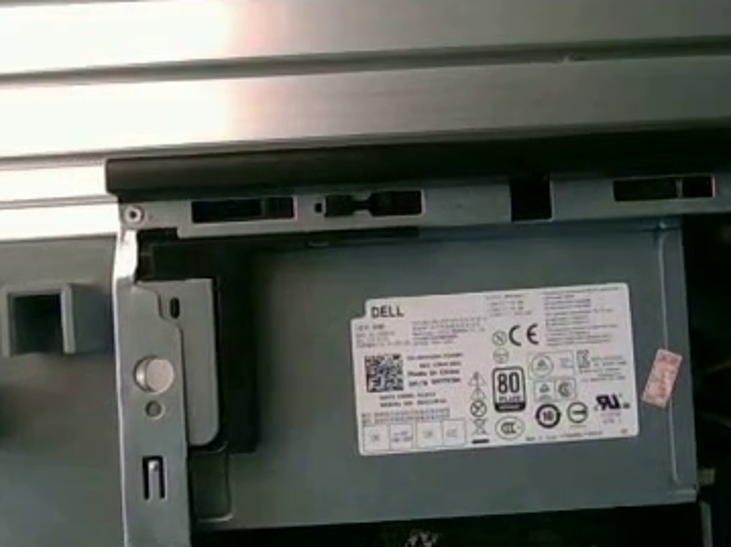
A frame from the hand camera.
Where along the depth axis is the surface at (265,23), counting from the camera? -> roughly 38.1 cm
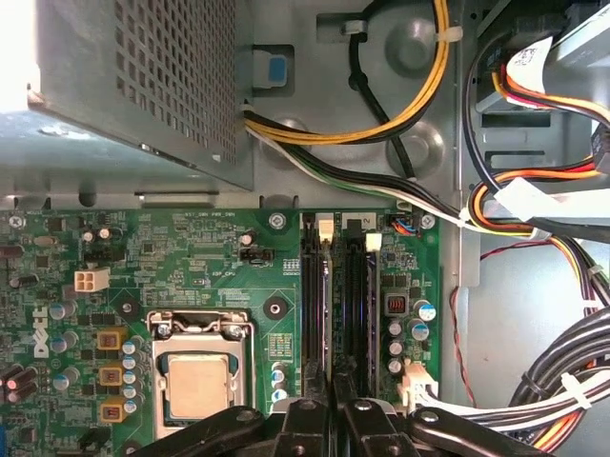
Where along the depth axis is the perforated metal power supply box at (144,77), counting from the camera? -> roughly 7.3 cm
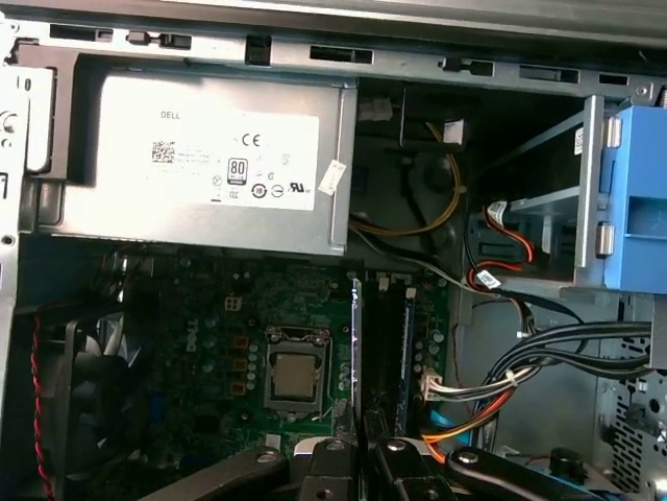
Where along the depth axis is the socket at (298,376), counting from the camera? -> roughly 32.3 cm
